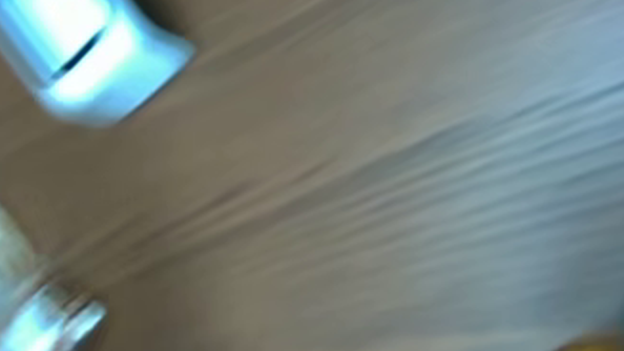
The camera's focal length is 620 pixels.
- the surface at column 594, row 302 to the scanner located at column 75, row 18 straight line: 35.6 centimetres
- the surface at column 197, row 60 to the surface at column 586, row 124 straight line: 25.9 centimetres
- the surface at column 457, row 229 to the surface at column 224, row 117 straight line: 17.8 centimetres
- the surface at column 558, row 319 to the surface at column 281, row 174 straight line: 18.6 centimetres
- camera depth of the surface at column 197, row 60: 44.3 centimetres
